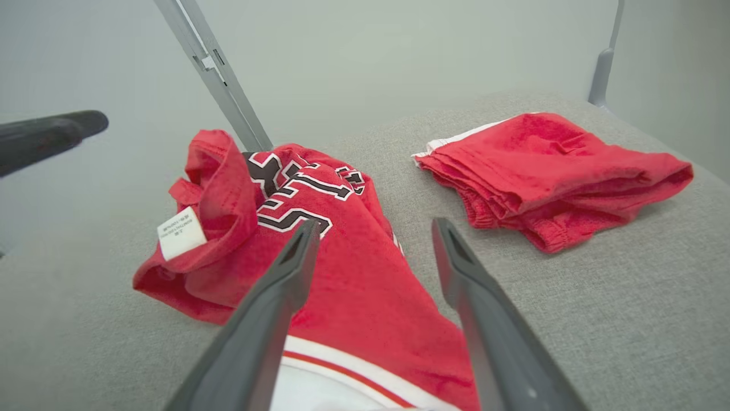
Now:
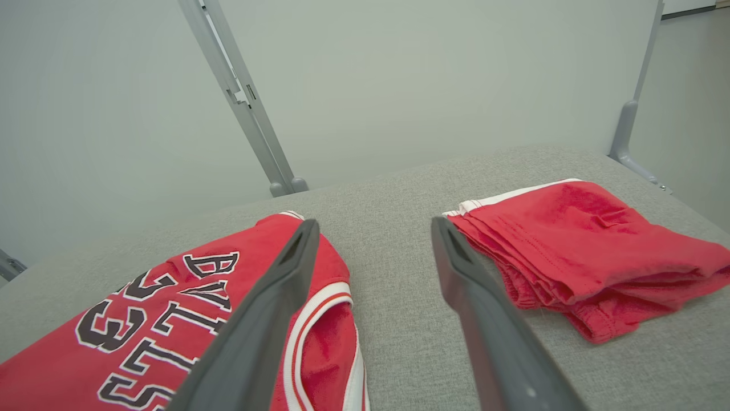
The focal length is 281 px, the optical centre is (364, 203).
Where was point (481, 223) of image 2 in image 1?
[445, 156]
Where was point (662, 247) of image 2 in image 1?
[614, 158]
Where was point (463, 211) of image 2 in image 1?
[430, 151]
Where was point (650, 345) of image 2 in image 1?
[603, 252]
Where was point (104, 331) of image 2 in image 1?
moved
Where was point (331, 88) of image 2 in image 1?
[302, 48]
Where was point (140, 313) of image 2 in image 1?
moved
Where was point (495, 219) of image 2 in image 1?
[457, 150]
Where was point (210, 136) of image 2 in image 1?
[182, 107]
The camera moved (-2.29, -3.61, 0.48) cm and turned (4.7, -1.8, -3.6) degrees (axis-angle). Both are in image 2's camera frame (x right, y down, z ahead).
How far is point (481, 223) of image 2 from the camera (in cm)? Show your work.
Match in image 1: (445, 156)
Lens distortion: small
Without the rotation = (445, 156) rotated by (-4.7, 1.8, 3.6) degrees = (456, 185)
Disparity in y = 185 - 223 = -38 px
Pixels from centre = 185 - 203 = -18 px
Depth = (focal length * move down - pixels from centre * move ahead) / disparity = (281 * (-3.61) - (-18) * 0.48) / (-38) = (-1014.41 - (-8.64)) / (-38) = -1005.77 / (-38) = 26.5 cm
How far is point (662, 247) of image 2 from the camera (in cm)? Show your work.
Match in image 1: (614, 158)
Lens distortion: too large to triangulate
Depth by eye: about 19.3 cm
